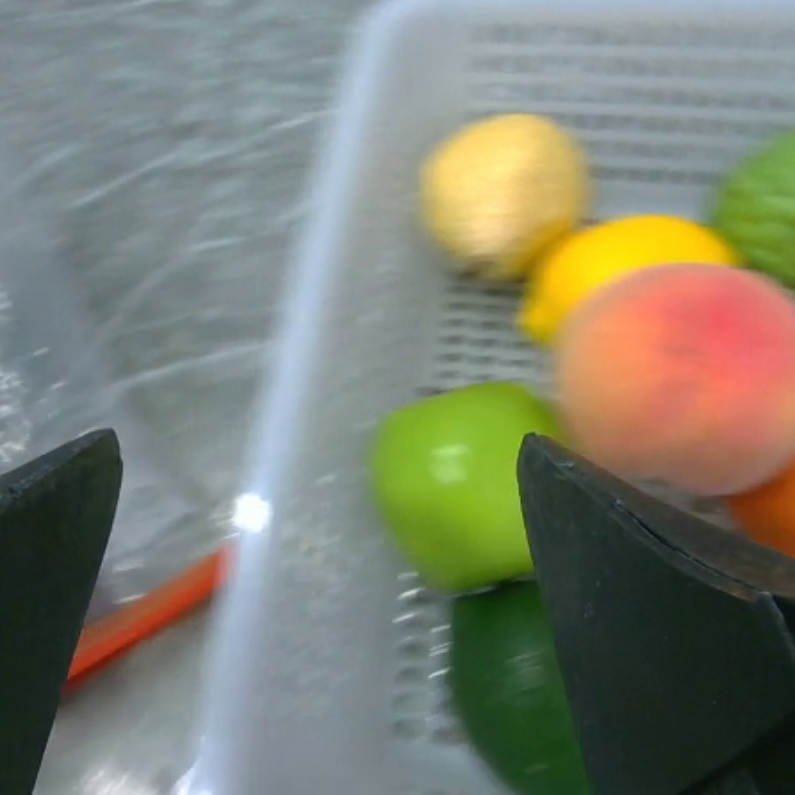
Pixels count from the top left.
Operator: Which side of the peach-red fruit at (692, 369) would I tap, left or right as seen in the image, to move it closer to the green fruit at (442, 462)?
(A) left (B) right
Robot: B
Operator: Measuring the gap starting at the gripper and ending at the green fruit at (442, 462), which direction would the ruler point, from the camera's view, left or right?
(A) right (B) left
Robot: A
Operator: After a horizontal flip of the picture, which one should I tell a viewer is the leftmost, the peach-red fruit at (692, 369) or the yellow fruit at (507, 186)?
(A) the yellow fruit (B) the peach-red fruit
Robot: B
